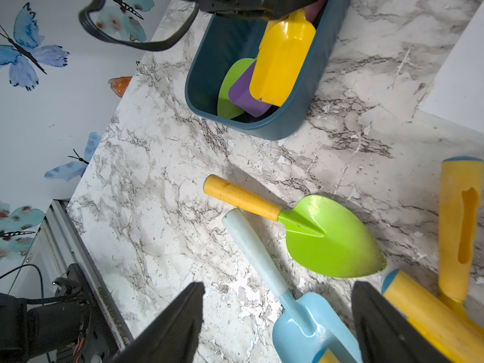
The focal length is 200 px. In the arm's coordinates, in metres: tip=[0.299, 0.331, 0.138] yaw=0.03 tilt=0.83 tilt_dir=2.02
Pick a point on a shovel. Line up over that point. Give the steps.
Shovel: pixel (310, 330)
Going straight down, the gripper lands at: (324, 268)
Gap right in the image ≈ -0.019 m
Gap up in the image ≈ -0.056 m
Image right, in the arm's axes = (cos(yaw), sin(yaw)) = (cos(0.03), sin(0.03)) = (1.000, 0.030)
Image up, in the arm's axes = (-sin(yaw), cos(yaw)) = (-0.030, 1.000)
Move = gap right × image right + gap up × image up = -0.019 × (1.000, 0.030) + (-0.056) × (-0.030, 1.000) = (-0.017, -0.057) m
New position = tip + move = (0.299, 0.331) + (-0.017, -0.057) = (0.282, 0.274) m
Length of the move = √((-0.017)² + (-0.057)²) = 0.059 m
Lined up already (within 0.02 m)? 0.059 ≥ 0.02, so no
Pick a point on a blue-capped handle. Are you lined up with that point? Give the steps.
Blue-capped handle: pixel (240, 228)
Going straight down, the gripper lands at: (324, 268)
Gap right in the image ≈ -0.088 m
Gap up in the image ≈ 0.036 m
Image right, in the arm's axes = (cos(yaw), sin(yaw)) = (cos(0.03), sin(0.03)) = (1.000, 0.030)
Image up, in the arm's axes = (-sin(yaw), cos(yaw)) = (-0.030, 1.000)
Move = gap right × image right + gap up × image up = -0.088 × (1.000, 0.030) + 0.036 × (-0.030, 1.000) = (-0.089, 0.033) m
New position = tip + move = (0.299, 0.331) + (-0.089, 0.033) = (0.210, 0.364) m
Length of the move = √((-0.089)² + 0.033²) = 0.095 m
Lined up (within 0.02 m)? 0.095 ≥ 0.02, so no
